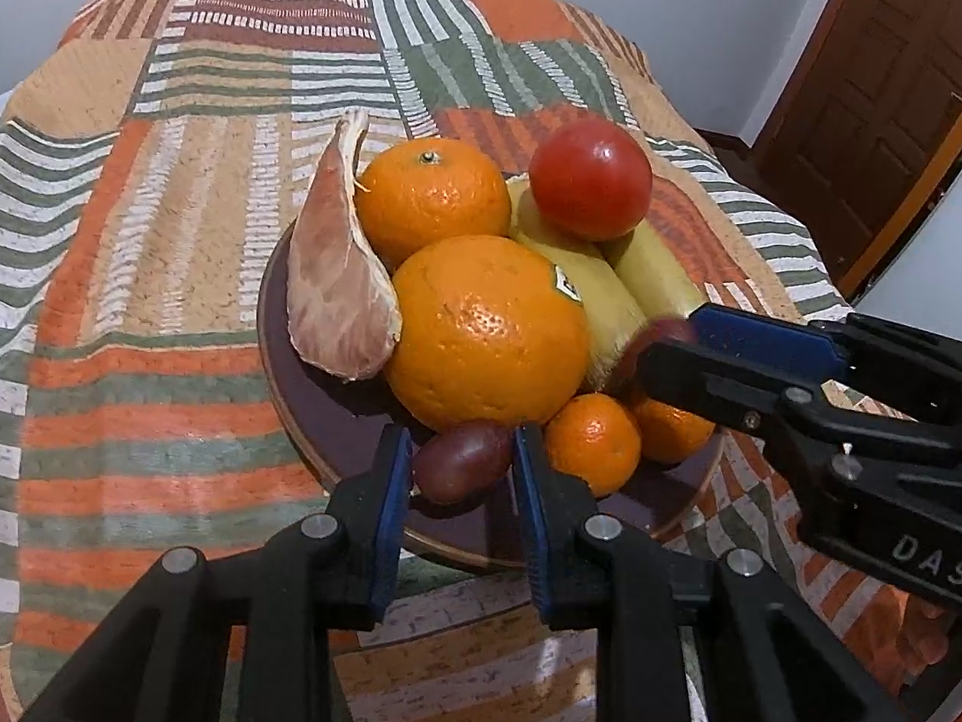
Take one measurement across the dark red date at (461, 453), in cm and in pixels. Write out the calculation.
True size ≈ 1.8 cm
Opposite edges: (452, 429), (477, 495)
Size in the image = sqrt((477 - 452)^2 + (495 - 429)^2) = 71 px
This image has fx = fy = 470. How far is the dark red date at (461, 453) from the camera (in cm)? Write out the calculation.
Distance = focal length * true size / size in the image = 470 * 1.8 / 71 = 11.9 cm
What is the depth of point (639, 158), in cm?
17.0
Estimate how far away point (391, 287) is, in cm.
12.6
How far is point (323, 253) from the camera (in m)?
0.143
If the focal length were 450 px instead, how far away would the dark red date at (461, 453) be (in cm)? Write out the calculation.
Distance = focal length * true size / size in the image = 450 * 1.8 / 71 = 11.4 cm
